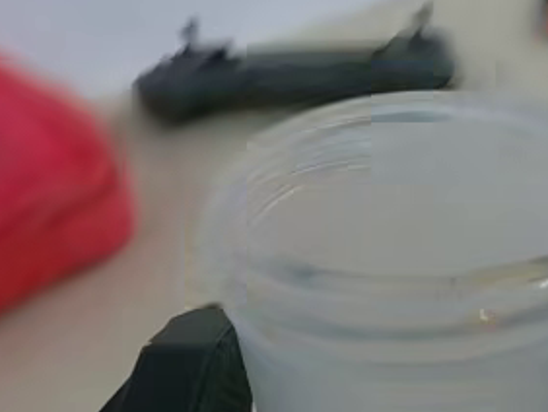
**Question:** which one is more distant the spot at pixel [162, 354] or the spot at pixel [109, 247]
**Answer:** the spot at pixel [109, 247]

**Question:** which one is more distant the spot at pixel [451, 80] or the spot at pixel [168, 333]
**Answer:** the spot at pixel [451, 80]

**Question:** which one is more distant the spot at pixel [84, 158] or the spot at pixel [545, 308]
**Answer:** the spot at pixel [84, 158]

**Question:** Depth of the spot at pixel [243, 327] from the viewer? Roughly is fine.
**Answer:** about 0.08 meters

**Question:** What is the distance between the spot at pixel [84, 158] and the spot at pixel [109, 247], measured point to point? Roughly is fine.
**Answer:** about 0.04 meters

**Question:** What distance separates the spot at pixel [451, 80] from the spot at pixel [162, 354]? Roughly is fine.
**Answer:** about 0.44 meters

